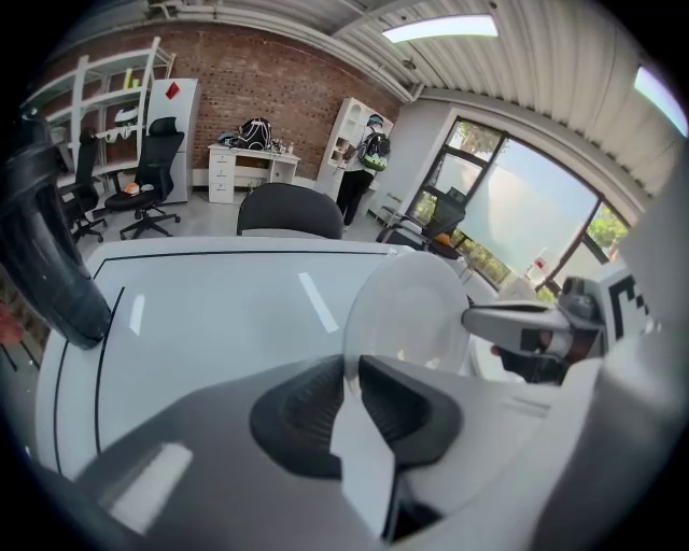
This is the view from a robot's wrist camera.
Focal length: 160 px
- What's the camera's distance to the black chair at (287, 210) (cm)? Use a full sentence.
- The black chair at (287, 210) has a depth from the camera of 60.3 centimetres.
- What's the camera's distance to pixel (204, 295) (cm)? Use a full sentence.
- Pixel (204, 295) has a depth from the camera of 15.6 centimetres.
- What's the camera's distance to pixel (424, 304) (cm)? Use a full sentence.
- Pixel (424, 304) has a depth from the camera of 14.1 centimetres.
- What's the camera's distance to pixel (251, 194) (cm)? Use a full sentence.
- Pixel (251, 194) has a depth from the camera of 52.4 centimetres.
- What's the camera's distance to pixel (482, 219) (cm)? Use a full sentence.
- Pixel (482, 219) has a depth from the camera of 206.0 centimetres.
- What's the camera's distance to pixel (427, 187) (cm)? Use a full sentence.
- Pixel (427, 187) has a depth from the camera of 268.2 centimetres.
